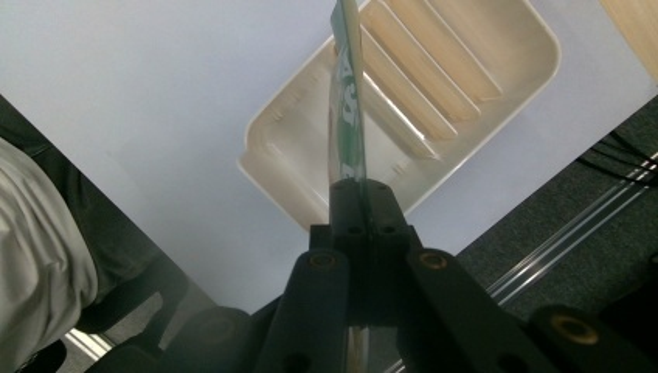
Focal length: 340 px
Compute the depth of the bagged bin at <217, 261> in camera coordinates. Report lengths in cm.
I'd need a view that shows the bagged bin, and this one doesn't.
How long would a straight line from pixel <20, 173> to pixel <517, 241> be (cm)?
roughly 126.7 centimeters
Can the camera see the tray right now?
yep
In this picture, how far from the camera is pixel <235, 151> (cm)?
roughly 34.8 centimeters
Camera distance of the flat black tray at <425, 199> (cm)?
I'd need a view that shows the flat black tray, and this one doesn't.
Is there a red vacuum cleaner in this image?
nope
